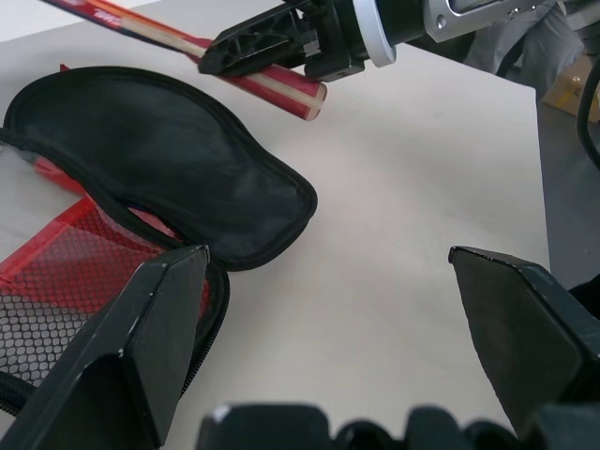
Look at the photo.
- camera-to-surface at column 464, row 221 minus camera-to-surface at column 279, row 233? In cm, please. No need to be exact.
- 6 cm
- Give the depth of the surface at column 11, row 262 relative to the camera. In cm, please. No need to be exact.
- 20 cm
- Can you tell if the surface at column 249, row 299 is closer to the camera than the surface at column 513, row 396?
- no
- What's the distance from my viewpoint to the surface at column 19, row 130? In cm, please. No need to be exact.
- 28 cm
- Give the depth of the surface at column 347, row 70 relative to the camera. In cm, please. No need to be exact.
- 21 cm
- Next, the distance between the surface at column 19, row 130 and the surface at column 347, row 70. In cm, please. No need to be exact.
- 25 cm
